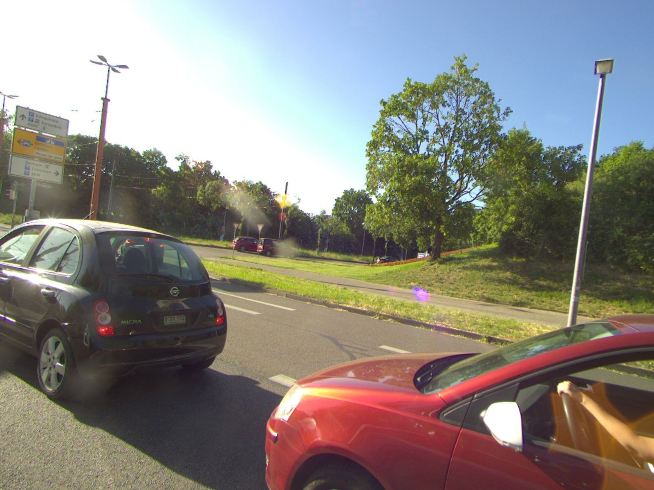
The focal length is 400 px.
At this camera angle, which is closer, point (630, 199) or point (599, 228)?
point (599, 228)

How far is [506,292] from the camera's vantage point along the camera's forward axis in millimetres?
17305

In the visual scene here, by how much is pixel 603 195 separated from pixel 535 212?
2.99 meters

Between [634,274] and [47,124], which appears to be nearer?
[634,274]

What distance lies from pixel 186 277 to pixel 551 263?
65.1ft

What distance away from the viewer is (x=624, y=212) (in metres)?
19.6

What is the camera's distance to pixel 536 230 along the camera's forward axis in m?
20.6

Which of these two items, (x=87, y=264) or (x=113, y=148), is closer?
(x=87, y=264)

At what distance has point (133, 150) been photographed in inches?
2912

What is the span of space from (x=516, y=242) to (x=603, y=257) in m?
3.87

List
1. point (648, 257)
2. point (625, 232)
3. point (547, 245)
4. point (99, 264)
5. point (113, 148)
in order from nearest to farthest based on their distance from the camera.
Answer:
point (99, 264) → point (648, 257) → point (625, 232) → point (547, 245) → point (113, 148)

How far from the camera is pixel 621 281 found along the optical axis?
54.1 feet

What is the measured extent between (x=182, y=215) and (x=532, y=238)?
6155cm

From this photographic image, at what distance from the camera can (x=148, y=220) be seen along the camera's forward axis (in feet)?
230

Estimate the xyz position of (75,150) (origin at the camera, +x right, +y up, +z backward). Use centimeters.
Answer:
(-3960, 1421, -6470)

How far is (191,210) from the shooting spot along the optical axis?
72391mm

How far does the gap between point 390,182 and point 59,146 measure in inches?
672

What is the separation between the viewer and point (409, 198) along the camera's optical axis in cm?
2234

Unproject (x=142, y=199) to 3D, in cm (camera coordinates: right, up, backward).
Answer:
(-2952, 700, -6536)

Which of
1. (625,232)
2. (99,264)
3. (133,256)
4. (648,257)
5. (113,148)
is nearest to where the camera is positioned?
(99,264)

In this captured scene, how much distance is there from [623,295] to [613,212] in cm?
513

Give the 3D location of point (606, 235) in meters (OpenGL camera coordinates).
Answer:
(12.90, 0.42, -18.40)

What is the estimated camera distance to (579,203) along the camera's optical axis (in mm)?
20217
